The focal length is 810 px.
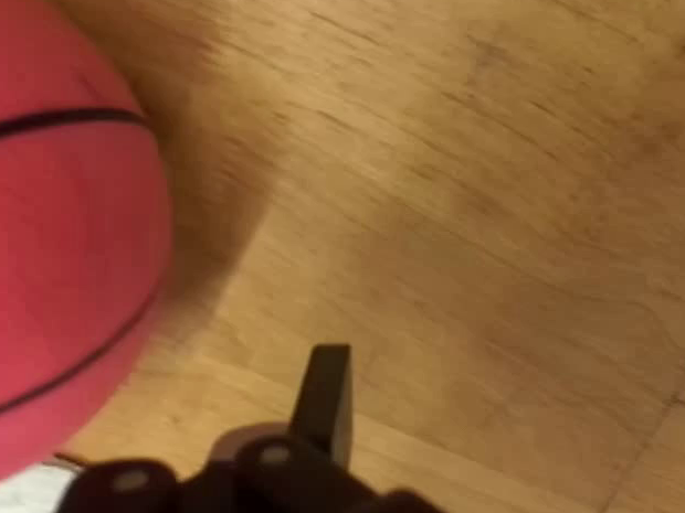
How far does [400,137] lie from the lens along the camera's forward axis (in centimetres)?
22.4

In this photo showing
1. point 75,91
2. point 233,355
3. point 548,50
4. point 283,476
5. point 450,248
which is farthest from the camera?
point 233,355

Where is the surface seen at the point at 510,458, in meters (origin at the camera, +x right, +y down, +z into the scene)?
(0.054, 0.065, 0.256)

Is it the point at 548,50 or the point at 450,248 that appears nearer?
the point at 548,50

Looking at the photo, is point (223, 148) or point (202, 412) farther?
point (202, 412)

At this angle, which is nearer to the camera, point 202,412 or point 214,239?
point 214,239

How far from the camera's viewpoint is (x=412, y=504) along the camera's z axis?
3.78 inches

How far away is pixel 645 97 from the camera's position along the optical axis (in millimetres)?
212

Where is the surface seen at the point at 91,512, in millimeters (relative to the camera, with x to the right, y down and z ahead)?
(-31, 32, 104)

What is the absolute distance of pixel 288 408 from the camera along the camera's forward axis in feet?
0.846

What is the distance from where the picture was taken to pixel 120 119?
17.9 cm

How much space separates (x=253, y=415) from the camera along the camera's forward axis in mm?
260

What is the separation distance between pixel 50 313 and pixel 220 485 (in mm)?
63

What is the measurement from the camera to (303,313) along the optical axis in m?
0.246

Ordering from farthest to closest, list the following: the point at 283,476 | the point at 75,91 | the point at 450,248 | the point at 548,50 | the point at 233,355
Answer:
the point at 233,355 → the point at 450,248 → the point at 548,50 → the point at 75,91 → the point at 283,476

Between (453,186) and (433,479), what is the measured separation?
0.099 m

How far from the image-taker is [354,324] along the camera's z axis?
245mm

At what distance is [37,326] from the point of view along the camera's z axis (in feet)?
0.527

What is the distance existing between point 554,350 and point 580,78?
0.081m

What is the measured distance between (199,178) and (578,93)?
0.108m

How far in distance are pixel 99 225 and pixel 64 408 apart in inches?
1.55

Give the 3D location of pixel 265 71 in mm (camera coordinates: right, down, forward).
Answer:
(-20, -50, 222)

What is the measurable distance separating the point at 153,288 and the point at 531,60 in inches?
4.45
